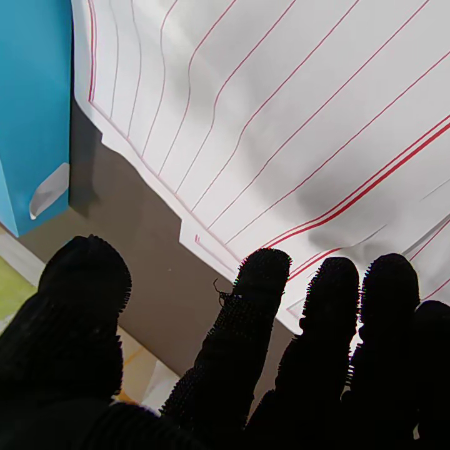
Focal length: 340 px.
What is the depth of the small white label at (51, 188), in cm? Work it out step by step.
Actual span ≈ 4.6 cm
Endpoints: (29, 210), (69, 172)
Apparent span = √((69 - 29)² + (210 - 172)²) = 55 px
Distance = focal length · actual span / apparent span = 340 · 4.6 / 55 = 28.4 cm
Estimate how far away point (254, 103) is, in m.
0.158
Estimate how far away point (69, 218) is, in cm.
37.5
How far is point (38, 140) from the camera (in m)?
0.250
